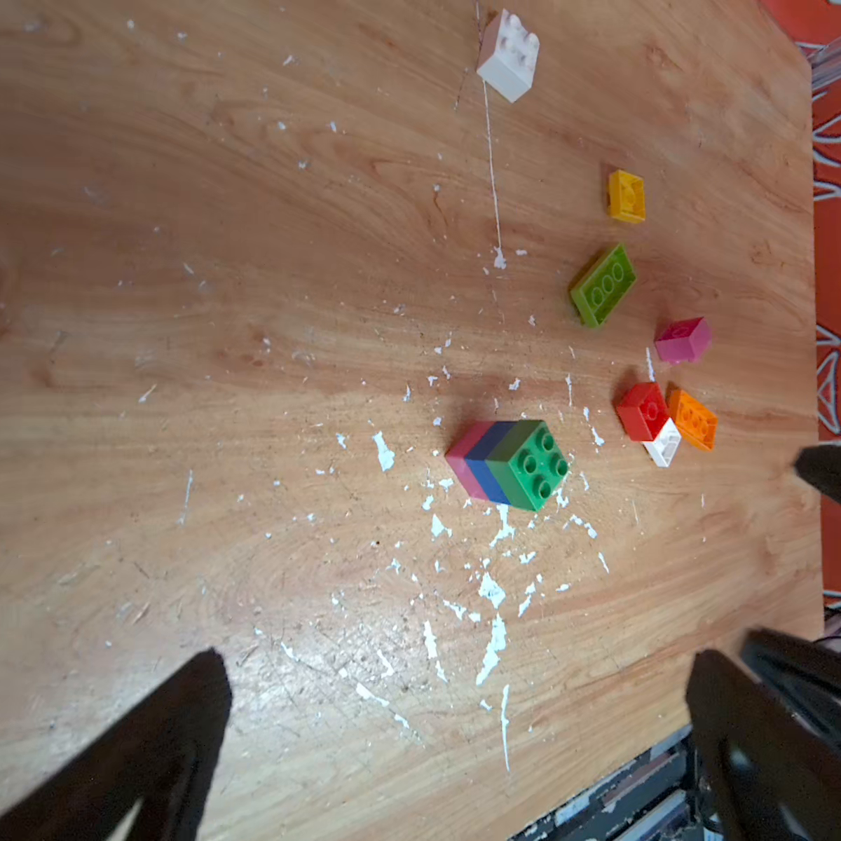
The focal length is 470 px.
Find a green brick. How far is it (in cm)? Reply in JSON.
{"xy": [530, 448], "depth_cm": 23.7}
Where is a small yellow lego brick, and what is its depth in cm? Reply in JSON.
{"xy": [624, 185], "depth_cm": 37.1}
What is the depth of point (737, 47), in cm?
50.8
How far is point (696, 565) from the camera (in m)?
0.429
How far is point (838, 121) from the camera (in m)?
0.672
